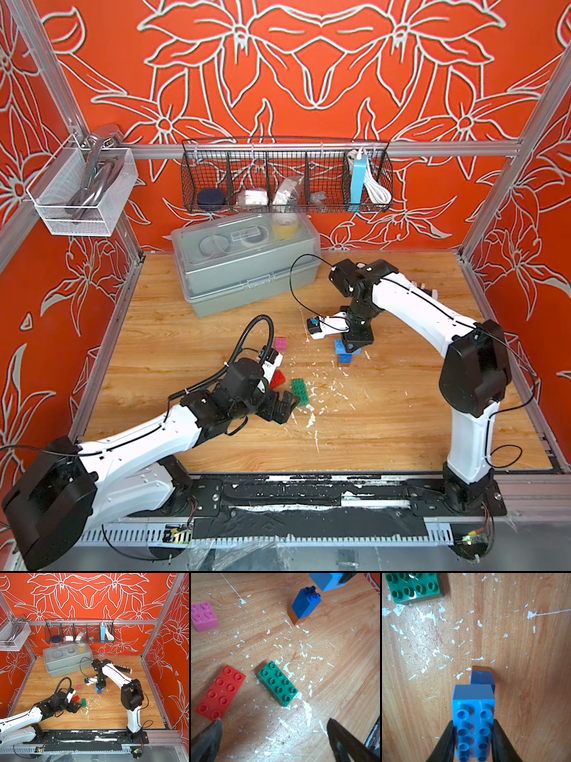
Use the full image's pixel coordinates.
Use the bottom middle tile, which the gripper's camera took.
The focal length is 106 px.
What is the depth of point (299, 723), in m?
0.175
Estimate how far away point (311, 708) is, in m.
0.191
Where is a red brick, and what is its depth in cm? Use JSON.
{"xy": [220, 692], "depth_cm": 13.7}
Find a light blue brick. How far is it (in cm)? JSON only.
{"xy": [326, 580], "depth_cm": 13.6}
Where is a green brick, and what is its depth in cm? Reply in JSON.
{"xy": [277, 683], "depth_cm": 16.3}
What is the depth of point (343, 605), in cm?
32.4
